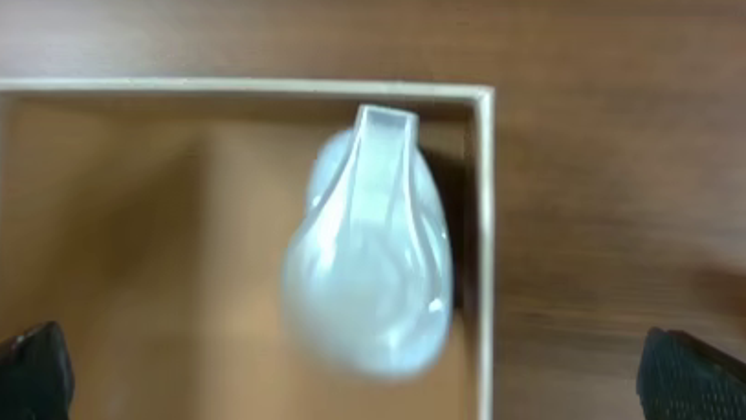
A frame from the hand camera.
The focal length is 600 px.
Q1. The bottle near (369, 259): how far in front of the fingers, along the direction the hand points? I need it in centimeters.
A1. 3.6 centimeters

